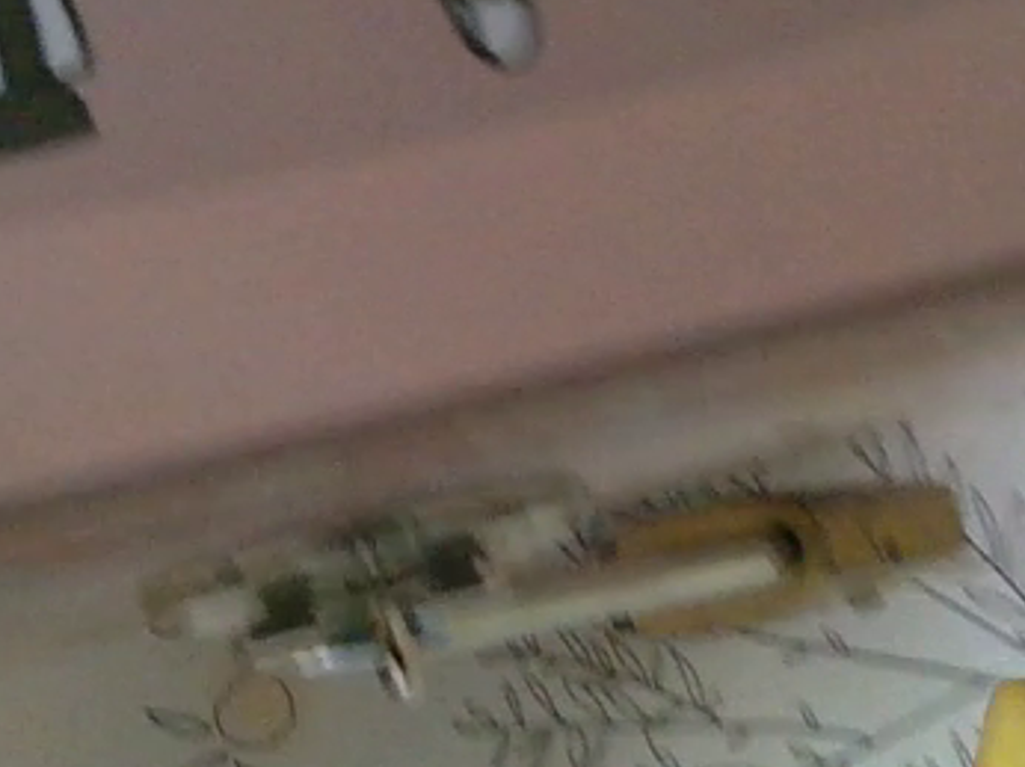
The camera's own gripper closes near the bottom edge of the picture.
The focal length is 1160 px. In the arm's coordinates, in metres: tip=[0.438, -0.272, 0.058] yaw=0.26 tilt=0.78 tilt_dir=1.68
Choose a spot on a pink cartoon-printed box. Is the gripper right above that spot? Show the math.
Pink cartoon-printed box: at (724, 119)
Going straight down, the gripper lands at: (409, 739)
Gap right in the image ≈ 0.006 m
Gap up in the image ≈ 0.031 m
Image right, in the arm's axes = (cos(yaw), sin(yaw)) = (cos(0.26), sin(0.26)) = (0.966, 0.257)
Image up, in the arm's axes = (-sin(yaw), cos(yaw)) = (-0.257, 0.966)
Move = gap right * image right + gap up * image up = 0.006 * (0.966, 0.257) + 0.031 * (-0.257, 0.966) = (-0.002, 0.031) m
Target = tip + move = (0.438, -0.272) + (-0.002, 0.031) = (0.436, -0.241) m
Length of the move = sqrt((-0.002)^2 + 0.031^2) = 0.031 m
Lined up (within 0.02 m)? 0.031 >= 0.02, so no
